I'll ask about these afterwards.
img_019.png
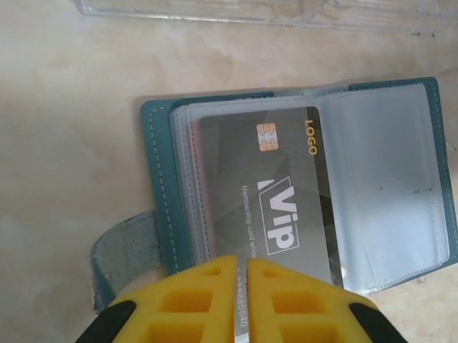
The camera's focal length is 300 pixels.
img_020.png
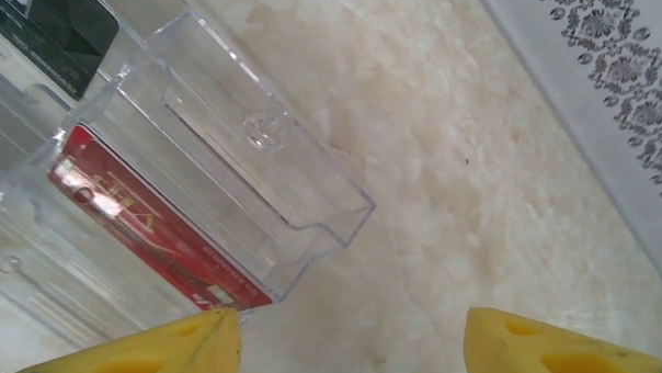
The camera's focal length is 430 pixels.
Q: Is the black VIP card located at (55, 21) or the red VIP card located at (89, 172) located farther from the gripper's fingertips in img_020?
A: black VIP card
